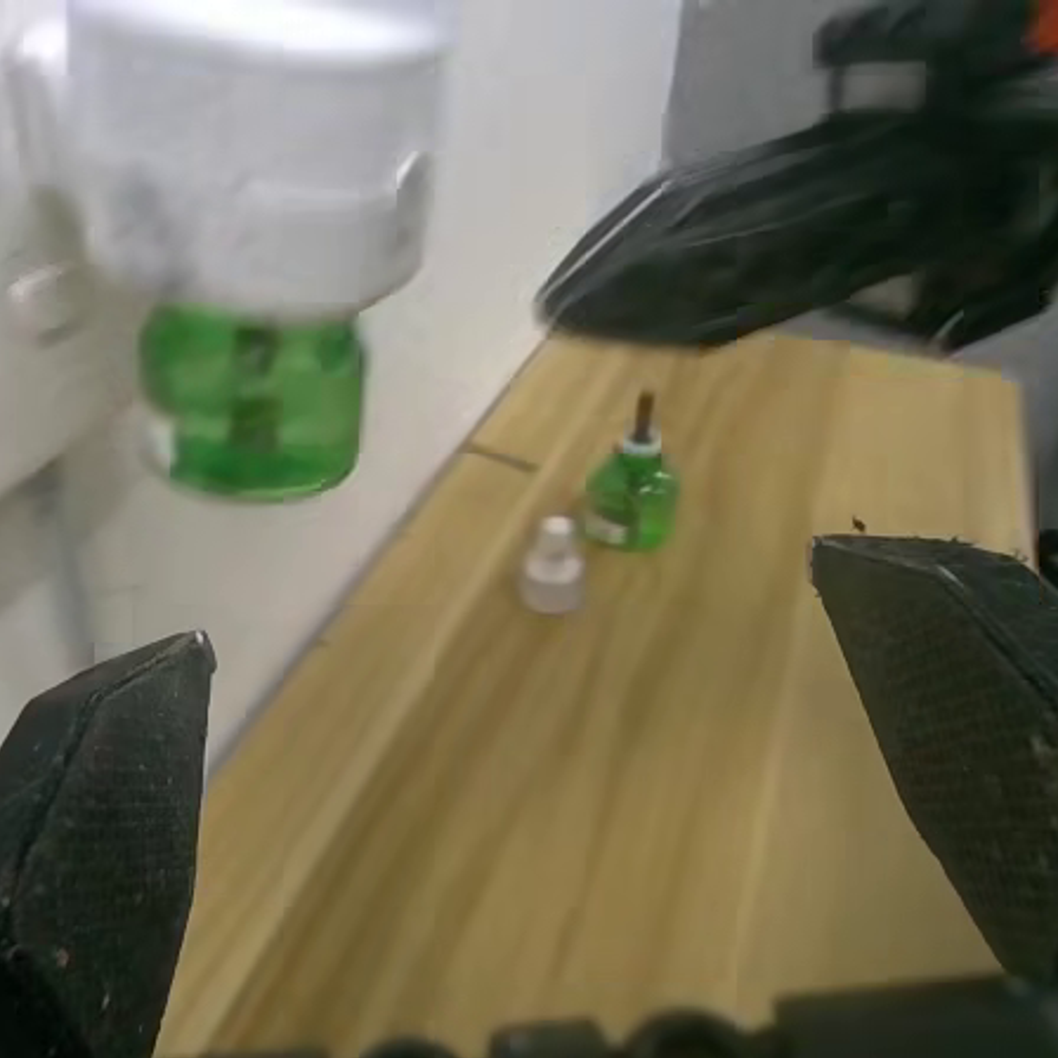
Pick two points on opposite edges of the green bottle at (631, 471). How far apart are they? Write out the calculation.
Physical size: about 3.5 cm
Edge pixels: (598, 468), (673, 475)
Size in pixels = sqrt((673 - 598)^2 + (475 - 468)^2) = 75 px
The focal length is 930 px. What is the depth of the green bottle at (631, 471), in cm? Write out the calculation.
Distance from the camera = focal length * physical size / size in pixels = 930 * 3.5 / 75 = 43.4 cm
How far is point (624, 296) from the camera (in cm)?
15.2
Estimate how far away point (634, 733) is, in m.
0.351
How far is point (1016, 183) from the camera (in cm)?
15.6
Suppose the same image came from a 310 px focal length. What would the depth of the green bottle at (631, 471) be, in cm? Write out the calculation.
Distance from the camera = focal length * physical size / size in pixels = 310 * 3.5 / 75 = 14.5 cm
